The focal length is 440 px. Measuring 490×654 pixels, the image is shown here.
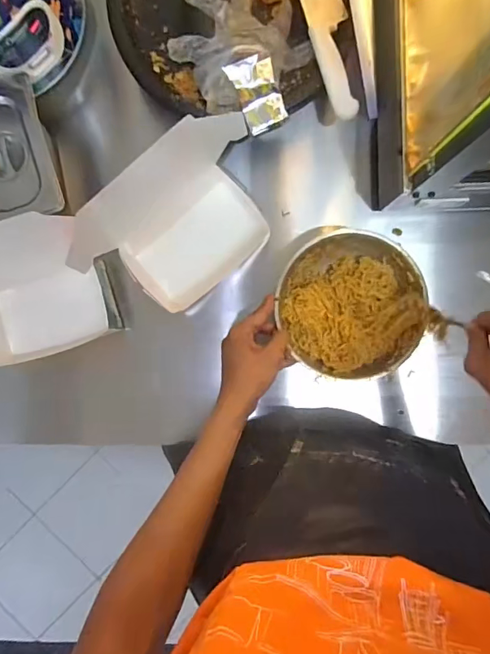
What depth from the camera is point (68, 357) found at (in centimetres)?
220.5

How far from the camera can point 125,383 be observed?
2.307 meters

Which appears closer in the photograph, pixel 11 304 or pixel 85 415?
pixel 11 304

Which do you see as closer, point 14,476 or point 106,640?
point 106,640

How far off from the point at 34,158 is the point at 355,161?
49.8cm

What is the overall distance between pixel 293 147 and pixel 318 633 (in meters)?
0.760

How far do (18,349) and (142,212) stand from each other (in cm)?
29.7

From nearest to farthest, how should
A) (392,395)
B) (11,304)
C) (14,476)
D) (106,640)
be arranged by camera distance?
(106,640) → (11,304) → (392,395) → (14,476)

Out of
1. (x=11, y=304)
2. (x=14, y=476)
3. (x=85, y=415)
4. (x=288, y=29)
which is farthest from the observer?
(x=85, y=415)

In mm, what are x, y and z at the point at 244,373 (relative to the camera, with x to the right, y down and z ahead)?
(-1, 53, 507)

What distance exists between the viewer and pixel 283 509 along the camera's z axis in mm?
410

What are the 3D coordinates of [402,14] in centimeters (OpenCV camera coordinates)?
(18.2, -36.1, 51.4)

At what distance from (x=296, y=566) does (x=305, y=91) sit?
58.1 centimetres

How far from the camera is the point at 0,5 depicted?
19.35 inches

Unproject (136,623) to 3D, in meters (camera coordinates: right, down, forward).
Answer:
(-0.090, 0.248, 0.371)

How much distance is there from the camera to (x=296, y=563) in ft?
1.062

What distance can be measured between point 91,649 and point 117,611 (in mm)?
30

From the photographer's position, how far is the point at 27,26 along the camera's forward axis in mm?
538

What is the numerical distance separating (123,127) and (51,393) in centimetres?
161.7

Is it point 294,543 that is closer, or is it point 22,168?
point 294,543

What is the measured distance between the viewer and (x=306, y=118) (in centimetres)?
78.7

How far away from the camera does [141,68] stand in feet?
1.981

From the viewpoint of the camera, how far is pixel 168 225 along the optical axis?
0.631 metres
